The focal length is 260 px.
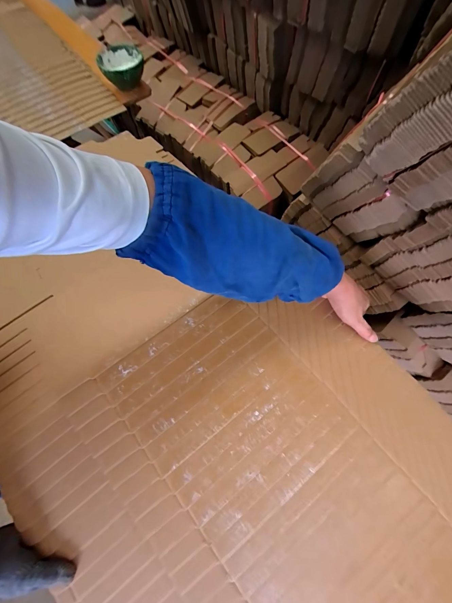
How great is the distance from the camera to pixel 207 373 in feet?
1.287

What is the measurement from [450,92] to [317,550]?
0.558m

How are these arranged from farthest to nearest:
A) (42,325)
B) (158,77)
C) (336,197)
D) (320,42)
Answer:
(158,77) → (320,42) → (336,197) → (42,325)

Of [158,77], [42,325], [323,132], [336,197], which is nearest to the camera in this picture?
[42,325]

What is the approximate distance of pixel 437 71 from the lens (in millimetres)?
266

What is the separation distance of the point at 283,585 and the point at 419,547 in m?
0.187

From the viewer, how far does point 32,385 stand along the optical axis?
413 mm

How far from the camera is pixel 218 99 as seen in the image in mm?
1179

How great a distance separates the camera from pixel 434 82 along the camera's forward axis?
10.86 inches

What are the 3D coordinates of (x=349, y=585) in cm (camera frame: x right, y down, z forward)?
(15.9, 36.4, 32.8)

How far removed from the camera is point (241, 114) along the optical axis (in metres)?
1.177

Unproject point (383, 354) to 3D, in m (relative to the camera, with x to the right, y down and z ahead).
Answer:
(0.253, 0.085, 0.411)

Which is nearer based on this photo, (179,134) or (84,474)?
(84,474)

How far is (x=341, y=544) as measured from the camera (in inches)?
13.19

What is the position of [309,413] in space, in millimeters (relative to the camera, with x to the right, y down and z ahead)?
(122, 163, 372)

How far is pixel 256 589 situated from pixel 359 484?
0.604 ft

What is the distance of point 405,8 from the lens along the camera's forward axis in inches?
24.67

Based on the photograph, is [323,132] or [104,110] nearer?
[104,110]

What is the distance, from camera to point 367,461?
0.356 m

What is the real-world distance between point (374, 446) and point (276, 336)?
202mm

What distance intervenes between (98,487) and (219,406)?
0.204 metres

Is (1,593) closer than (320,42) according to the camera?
Yes

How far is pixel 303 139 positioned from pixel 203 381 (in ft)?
3.765
